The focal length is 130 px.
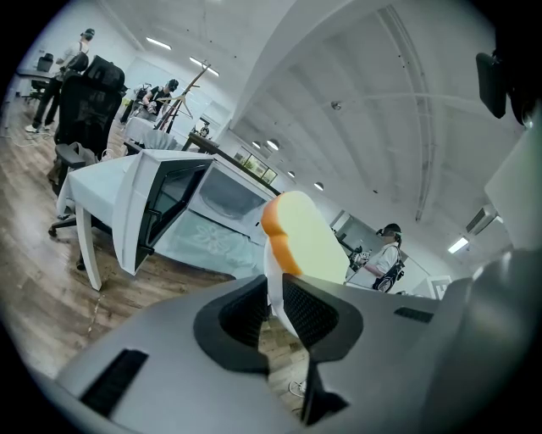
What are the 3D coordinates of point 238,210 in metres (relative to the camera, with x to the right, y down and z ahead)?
(-0.186, -0.023, 0.686)

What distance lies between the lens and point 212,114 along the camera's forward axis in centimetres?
357.4

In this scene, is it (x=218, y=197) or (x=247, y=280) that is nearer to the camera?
(x=247, y=280)

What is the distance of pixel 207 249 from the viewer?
15.87 inches

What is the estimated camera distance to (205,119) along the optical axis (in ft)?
11.812

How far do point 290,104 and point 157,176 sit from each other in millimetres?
4282

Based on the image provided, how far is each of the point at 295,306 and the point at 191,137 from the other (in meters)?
1.307

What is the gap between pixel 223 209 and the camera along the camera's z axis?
0.614 m

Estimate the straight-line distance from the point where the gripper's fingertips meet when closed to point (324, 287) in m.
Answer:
0.044

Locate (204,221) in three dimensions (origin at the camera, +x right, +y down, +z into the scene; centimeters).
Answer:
(-29.1, 3.0, 51.1)

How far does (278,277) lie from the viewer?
0.113 m

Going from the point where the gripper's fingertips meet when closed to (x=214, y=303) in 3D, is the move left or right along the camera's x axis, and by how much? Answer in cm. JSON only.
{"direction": "left", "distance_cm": 4.0}

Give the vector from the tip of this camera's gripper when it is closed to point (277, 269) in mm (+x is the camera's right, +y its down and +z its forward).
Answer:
(-3, -1, 5)

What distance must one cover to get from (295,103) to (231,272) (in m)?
4.157

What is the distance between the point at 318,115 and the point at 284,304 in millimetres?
4047

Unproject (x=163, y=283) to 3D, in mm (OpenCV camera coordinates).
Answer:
(-817, 515, 714)

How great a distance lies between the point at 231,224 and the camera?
58.8cm

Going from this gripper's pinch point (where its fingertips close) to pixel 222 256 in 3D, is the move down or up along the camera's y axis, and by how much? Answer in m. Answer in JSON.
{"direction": "down", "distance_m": 0.098}

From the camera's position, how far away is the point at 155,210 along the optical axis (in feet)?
0.463

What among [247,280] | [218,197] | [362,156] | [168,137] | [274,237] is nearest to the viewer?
[247,280]

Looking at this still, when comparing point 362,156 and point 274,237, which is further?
point 362,156

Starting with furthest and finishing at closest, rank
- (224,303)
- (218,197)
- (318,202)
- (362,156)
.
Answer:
(318,202)
(362,156)
(218,197)
(224,303)

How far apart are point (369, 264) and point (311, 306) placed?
3.733ft

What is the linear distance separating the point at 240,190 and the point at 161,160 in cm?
48.8

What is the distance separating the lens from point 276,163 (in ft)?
19.011

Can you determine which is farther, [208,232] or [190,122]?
[190,122]

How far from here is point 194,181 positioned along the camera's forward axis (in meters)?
0.412
